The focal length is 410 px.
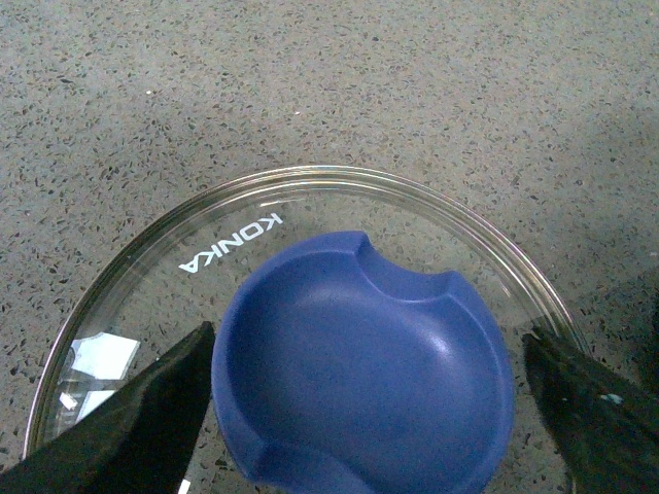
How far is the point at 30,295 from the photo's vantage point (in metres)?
0.132

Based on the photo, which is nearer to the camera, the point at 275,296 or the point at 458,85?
the point at 275,296

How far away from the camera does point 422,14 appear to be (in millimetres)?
232

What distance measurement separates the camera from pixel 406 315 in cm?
8.9

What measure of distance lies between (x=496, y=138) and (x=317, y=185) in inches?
3.62

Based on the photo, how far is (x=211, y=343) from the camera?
0.099 metres

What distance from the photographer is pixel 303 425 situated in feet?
0.261

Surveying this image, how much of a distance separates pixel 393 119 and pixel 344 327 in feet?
0.422

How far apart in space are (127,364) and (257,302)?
0.211 feet

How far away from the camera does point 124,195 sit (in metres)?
0.154

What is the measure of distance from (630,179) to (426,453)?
176 mm

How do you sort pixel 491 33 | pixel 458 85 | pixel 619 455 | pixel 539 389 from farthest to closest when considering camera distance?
pixel 491 33
pixel 458 85
pixel 539 389
pixel 619 455

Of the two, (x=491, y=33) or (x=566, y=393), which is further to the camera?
(x=491, y=33)

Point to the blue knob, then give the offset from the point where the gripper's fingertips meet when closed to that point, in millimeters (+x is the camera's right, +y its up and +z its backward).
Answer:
(361, 361), offset (-2, -2, 15)

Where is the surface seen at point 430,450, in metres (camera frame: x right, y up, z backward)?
(0.019, -0.038, -0.078)

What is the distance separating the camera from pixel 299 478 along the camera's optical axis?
7.3 centimetres

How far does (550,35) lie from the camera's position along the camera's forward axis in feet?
0.772

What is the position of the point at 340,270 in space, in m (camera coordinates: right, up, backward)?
(0.002, -0.004, -0.089)
